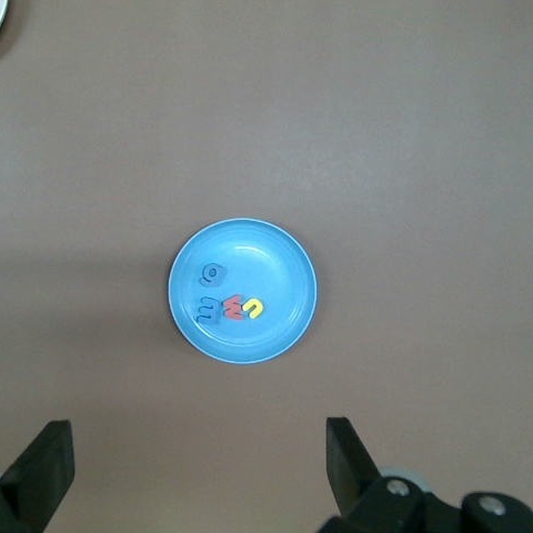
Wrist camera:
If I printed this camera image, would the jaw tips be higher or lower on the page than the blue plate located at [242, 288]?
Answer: lower
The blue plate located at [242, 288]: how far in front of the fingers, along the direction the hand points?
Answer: 42.4 cm
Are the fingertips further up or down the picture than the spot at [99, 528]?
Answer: up
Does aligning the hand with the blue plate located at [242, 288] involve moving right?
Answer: yes
